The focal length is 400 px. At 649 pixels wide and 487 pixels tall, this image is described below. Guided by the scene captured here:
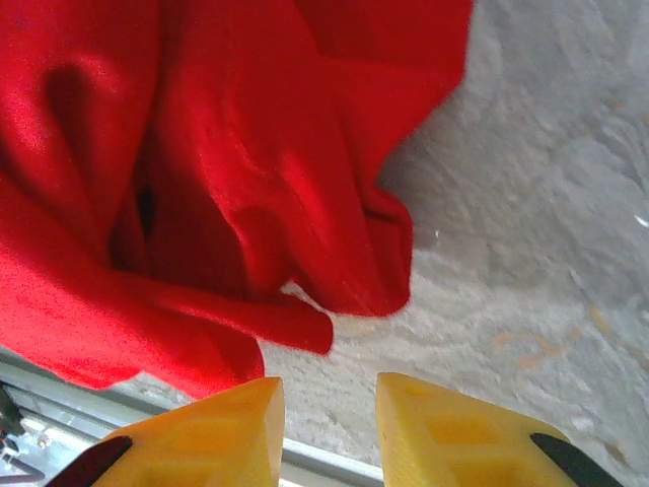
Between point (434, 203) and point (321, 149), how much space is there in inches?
1.47

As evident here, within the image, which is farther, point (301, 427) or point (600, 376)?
point (301, 427)

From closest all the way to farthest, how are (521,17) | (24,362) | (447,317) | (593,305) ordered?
(521,17), (593,305), (447,317), (24,362)

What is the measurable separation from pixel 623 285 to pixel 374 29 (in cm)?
8.3

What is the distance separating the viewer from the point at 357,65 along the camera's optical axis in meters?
0.084

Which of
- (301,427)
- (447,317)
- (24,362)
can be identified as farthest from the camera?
(24,362)

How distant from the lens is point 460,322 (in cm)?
11.8

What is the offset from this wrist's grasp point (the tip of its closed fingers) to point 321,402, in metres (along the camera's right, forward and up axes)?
(-0.003, 0.072, -0.031)

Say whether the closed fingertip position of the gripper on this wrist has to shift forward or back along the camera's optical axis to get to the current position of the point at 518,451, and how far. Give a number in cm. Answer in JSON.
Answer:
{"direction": "back", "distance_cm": 3.5}

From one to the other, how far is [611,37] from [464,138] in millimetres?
32

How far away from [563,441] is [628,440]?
7.7 cm

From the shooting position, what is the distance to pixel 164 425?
2.68 inches

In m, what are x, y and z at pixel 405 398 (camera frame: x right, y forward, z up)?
(0.016, 0.077, -0.030)

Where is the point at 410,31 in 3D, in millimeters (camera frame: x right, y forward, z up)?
(18, 83, 45)

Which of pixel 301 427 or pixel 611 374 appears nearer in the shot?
pixel 611 374

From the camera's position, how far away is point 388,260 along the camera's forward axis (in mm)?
98

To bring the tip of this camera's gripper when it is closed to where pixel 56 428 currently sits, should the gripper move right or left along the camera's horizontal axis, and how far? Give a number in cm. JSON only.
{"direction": "left", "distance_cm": 23.8}

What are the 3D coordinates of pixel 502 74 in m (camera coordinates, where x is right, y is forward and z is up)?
(0.038, 0.084, 0.036)

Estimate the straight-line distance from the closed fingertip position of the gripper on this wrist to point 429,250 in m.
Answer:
0.047

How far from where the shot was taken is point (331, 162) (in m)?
0.084

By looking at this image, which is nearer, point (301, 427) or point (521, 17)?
point (521, 17)

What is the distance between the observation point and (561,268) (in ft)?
0.322

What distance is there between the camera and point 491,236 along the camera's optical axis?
0.102m

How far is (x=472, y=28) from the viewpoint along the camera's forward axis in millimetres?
82

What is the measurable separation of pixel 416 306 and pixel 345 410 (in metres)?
0.066

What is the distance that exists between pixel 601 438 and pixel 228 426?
0.370 feet

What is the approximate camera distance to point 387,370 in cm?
14.1
